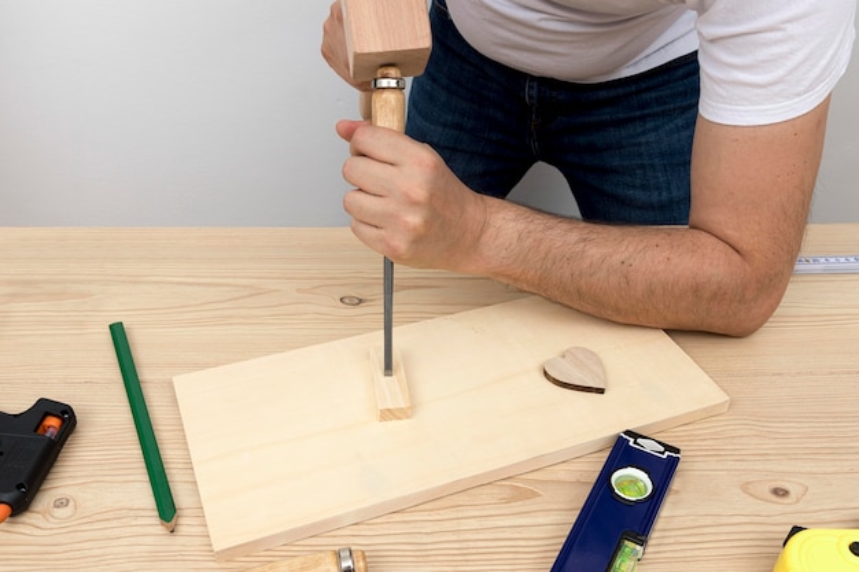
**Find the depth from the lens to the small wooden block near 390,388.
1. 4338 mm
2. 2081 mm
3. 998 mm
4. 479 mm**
3

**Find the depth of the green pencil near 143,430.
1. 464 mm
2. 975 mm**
2

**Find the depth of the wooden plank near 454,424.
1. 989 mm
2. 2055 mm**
1

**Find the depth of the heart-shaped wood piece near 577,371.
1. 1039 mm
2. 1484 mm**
1

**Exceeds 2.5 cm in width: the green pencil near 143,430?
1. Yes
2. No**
2

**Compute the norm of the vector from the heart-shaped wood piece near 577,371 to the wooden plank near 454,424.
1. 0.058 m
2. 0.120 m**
2

